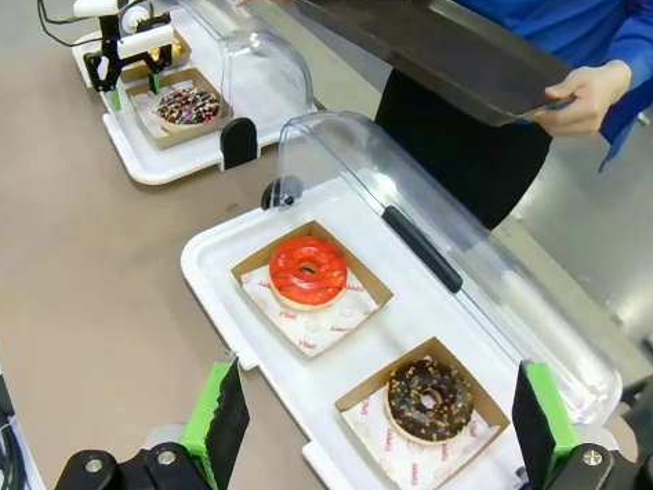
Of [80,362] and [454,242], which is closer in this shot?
[454,242]

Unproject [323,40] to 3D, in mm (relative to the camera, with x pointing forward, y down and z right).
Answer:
(2633, -1135, -29)

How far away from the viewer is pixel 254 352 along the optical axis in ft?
1.726

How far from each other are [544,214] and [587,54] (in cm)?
151.5

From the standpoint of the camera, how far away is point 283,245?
592 mm

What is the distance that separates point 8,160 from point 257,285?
0.460 m

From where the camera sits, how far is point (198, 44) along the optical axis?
877mm

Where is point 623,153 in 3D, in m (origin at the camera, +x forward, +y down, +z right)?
(2.459, -0.517, 1.676)

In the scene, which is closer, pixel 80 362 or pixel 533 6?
pixel 80 362

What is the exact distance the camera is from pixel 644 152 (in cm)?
250.8

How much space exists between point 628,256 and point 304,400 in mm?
2042

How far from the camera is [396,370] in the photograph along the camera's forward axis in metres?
0.509

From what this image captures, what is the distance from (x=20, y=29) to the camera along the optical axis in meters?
2.359

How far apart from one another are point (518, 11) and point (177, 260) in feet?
1.951

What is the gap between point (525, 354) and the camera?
360 mm

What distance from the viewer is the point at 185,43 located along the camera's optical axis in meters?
0.833

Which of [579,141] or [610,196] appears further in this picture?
[579,141]

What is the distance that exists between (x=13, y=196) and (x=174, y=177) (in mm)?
251

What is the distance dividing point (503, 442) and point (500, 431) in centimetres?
1.5

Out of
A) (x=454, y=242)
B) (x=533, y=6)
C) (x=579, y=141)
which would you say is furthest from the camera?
(x=579, y=141)

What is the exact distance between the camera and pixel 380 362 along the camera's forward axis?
540 millimetres

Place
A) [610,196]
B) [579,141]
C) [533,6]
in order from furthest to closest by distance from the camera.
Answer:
[579,141], [610,196], [533,6]

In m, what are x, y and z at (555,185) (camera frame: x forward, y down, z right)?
(2.198, -0.282, 1.086)
